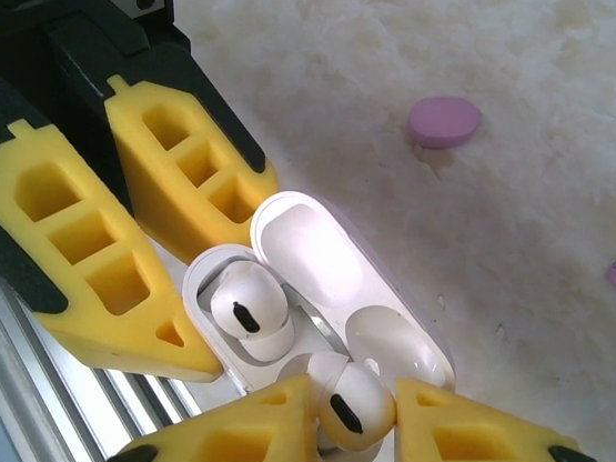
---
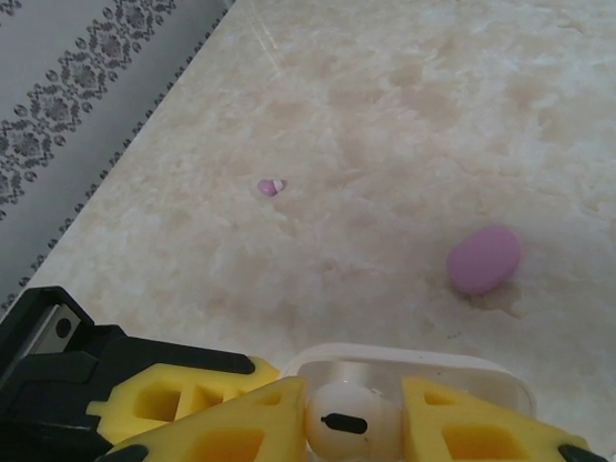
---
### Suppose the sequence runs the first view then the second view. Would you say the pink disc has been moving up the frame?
no

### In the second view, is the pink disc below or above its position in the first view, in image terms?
below

